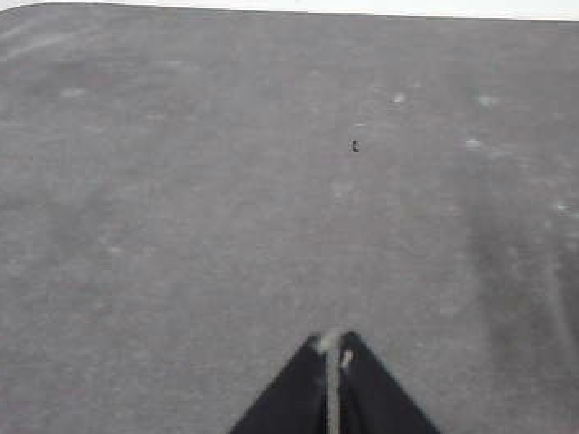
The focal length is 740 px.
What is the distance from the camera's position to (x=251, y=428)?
9.2cm

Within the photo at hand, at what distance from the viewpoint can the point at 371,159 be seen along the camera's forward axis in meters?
0.464

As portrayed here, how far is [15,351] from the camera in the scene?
1.065 feet

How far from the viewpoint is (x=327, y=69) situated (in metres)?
0.595

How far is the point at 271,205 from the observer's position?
41.9 centimetres

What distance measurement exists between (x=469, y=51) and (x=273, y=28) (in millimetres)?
183

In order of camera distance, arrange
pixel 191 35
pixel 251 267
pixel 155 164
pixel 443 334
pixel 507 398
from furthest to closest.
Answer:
pixel 191 35, pixel 155 164, pixel 251 267, pixel 443 334, pixel 507 398

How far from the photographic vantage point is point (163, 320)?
1.110 ft

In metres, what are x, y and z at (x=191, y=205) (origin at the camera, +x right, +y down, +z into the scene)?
(-0.055, -0.007, 0.421)

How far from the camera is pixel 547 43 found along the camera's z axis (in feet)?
2.112

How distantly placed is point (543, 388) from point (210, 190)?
0.218 m

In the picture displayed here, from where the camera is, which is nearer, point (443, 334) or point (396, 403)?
point (396, 403)

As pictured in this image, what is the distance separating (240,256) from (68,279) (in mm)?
82

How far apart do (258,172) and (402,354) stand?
0.175 m

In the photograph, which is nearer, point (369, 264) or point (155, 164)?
point (369, 264)

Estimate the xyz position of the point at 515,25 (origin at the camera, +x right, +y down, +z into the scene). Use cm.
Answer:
(21.3, -18.1, 68.5)

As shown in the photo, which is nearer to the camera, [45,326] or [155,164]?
[45,326]

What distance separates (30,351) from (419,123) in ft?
0.970

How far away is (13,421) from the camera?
292 mm

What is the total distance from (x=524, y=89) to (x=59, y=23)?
0.428m

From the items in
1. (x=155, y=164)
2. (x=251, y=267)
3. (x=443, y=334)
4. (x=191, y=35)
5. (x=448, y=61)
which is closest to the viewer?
(x=443, y=334)

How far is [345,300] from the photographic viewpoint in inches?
13.62

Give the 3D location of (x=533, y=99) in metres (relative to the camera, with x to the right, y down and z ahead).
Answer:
(0.182, -0.088, 0.541)
